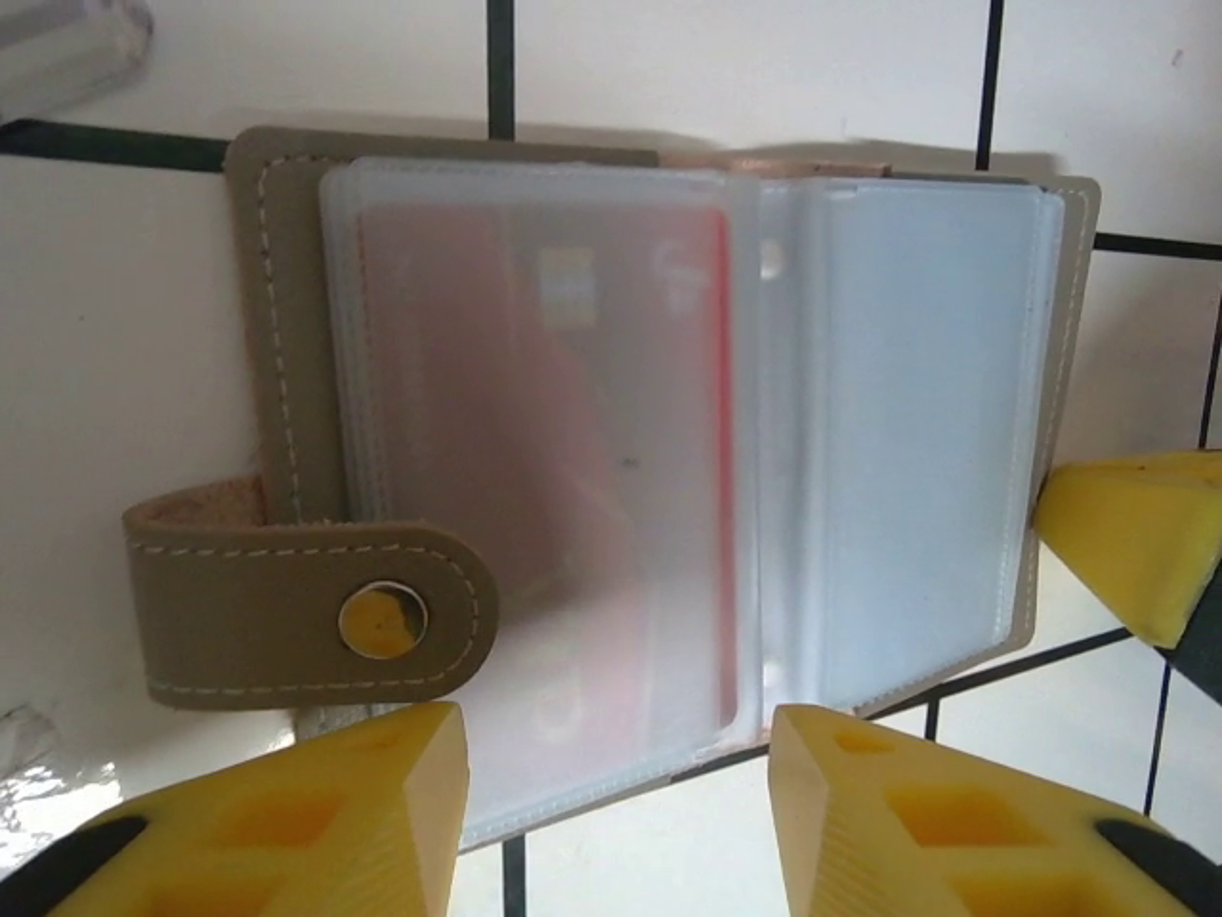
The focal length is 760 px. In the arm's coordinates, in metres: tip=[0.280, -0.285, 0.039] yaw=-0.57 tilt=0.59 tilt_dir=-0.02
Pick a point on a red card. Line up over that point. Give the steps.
Red card: pixel (545, 478)
Where the gripper would land: (547, 672)
Offset right in the picture ≈ 0.001 m
Offset up in the picture ≈ 0.029 m
Picture right, in the arm's axes = (cos(yaw), sin(yaw)) = (cos(-0.57), sin(-0.57)) = (0.842, -0.540)
Picture up, in the arm's axes = (-sin(yaw), cos(yaw)) = (0.540, 0.842)
Move = offset right × picture right + offset up × picture up = 0.001 × (0.842, -0.540) + 0.029 × (0.540, 0.842) = (0.017, 0.024) m
Target = tip + move = (0.280, -0.285) + (0.017, 0.024) = (0.297, -0.261) m
Length of the move = √(0.017² + 0.024²) = 0.029 m
Lined up before the move (within 0.02 m)? 0.029 ≥ 0.02, so no
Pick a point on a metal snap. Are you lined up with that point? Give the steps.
Metal snap: pixel (384, 621)
Where the gripper would land: (547, 672)
Offset right in the picture ≈ -0.027 m
Offset up in the picture ≈ 0.020 m
Picture right, in the arm's axes = (cos(yaw), sin(yaw)) = (cos(-0.57), sin(-0.57)) = (0.842, -0.540)
Picture up, in the arm's axes = (-sin(yaw), cos(yaw)) = (0.540, 0.842)
Move = offset right × picture right + offset up × picture up = -0.027 × (0.842, -0.540) + 0.020 × (0.540, 0.842) = (-0.012, 0.031) m
Target = tip + move = (0.280, -0.285) + (-0.012, 0.031) = (0.268, -0.254) m
Length of the move = √((-0.012)² + 0.031²) = 0.033 m
Lined up (within 0.02 m)? 0.033 ≥ 0.02, so no
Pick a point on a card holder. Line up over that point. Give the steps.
Card holder: pixel (287, 342)
Where the gripper would land: (547, 672)
Offset right in the picture ≈ -0.032 m
Offset up in the picture ≈ 0.048 m
Picture right, in the arm's axes = (cos(yaw), sin(yaw)) = (cos(-0.57), sin(-0.57)) = (0.842, -0.540)
Picture up, in the arm's axes = (-sin(yaw), cos(yaw)) = (0.540, 0.842)
Move = offset right × picture right + offset up × picture up = -0.032 × (0.842, -0.540) + 0.048 × (0.540, 0.842) = (-0.001, 0.058) m
Target = tip + move = (0.280, -0.285) + (-0.001, 0.058) = (0.279, -0.227) m
Length of the move = √((-0.001)² + 0.058²) = 0.058 m
Lined up before the move (within 0.02 m)? 0.058 ≥ 0.02, so no
